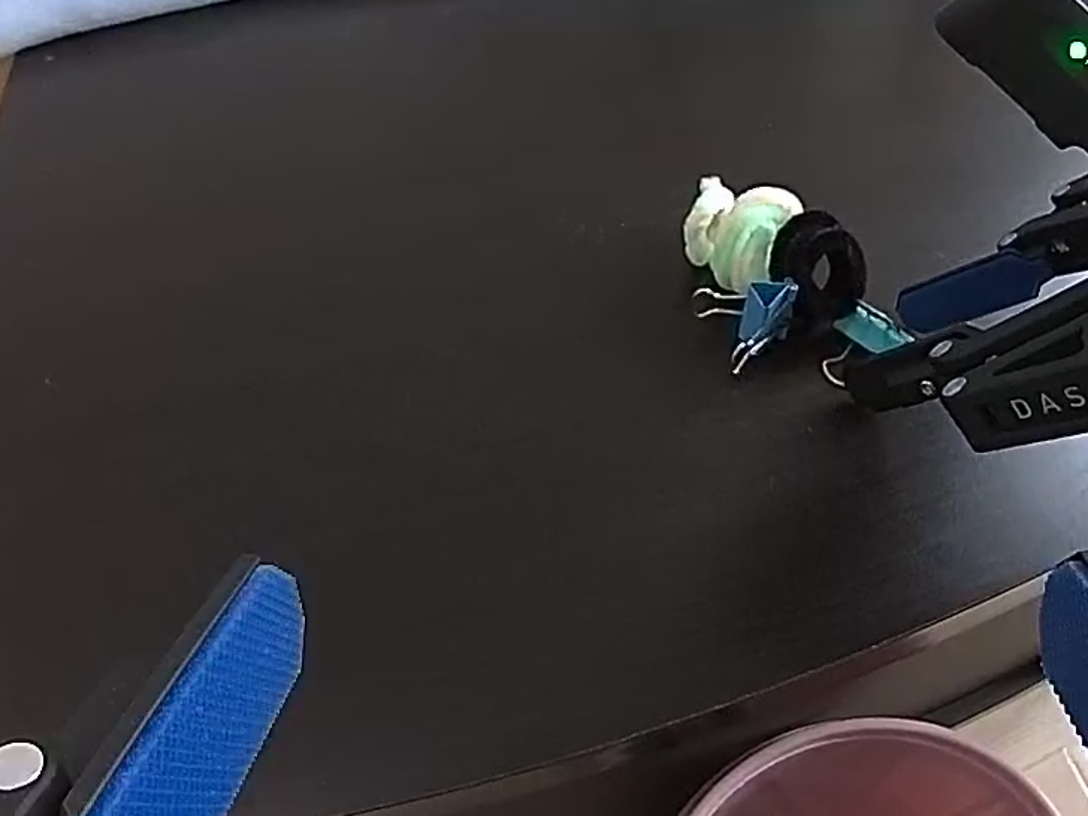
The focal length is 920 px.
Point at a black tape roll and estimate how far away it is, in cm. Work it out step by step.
Pixel: (822, 259)
Edges: (793, 218), (844, 316)
Span in pixels = sqrt((844 - 793)^2 + (316 - 218)^2) = 110 px
True span: about 3.7 cm
Depth = focal length * true span / span in pixels = 920 * 3.7 / 110 = 30.9 cm
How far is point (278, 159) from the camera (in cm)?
33.5
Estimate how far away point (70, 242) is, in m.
0.293
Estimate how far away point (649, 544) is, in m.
0.252
